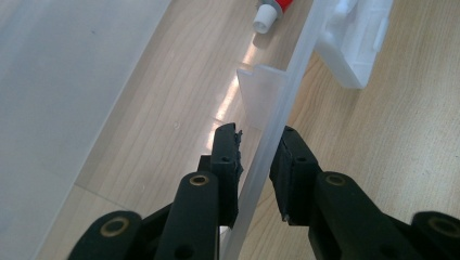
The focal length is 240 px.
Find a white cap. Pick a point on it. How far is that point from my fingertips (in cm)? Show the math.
Where the fingertips would meet: at (250, 145), depth ~ 11.4 cm
White cap: at (267, 14), depth ~ 17.0 cm
Ahead = object depth - fingertip depth = 17.0 - 11.4 = 5.6 cm
Right of the fingertips ~ 1.7 cm
Down from the fingertips ~ -9.2 cm
Total distance = sqrt(ahead**2 + right**2 + down**2) = sqrt(5.6**2 + 1.7**2 + (-9.2)**2) = 10.9 cm
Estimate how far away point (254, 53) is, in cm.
19.0
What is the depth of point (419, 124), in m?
0.165
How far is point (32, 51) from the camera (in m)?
0.215
